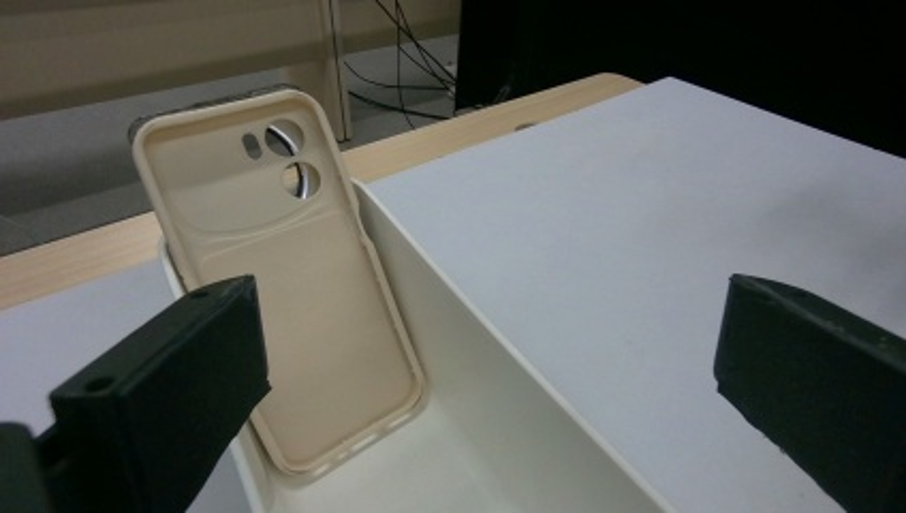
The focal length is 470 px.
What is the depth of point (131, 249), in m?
0.376
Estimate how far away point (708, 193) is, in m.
0.426
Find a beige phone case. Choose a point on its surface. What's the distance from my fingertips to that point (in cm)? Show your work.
Where the fingertips would meet: at (492, 287), depth: about 11.4 cm
Beige phone case: at (238, 157), depth: about 21.0 cm
Forward = object depth - fingertip depth = 21.0 - 11.4 = 9.6 cm
Right of the fingertips: about -10.7 cm
Down from the fingertips: about -5.3 cm
Straight-line distance = sqrt(forward^2 + right^2 + down^2) = sqrt(9.6^2 + (-10.7)^2 + (-5.3)^2) = 15.3 cm
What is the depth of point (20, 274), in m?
0.350
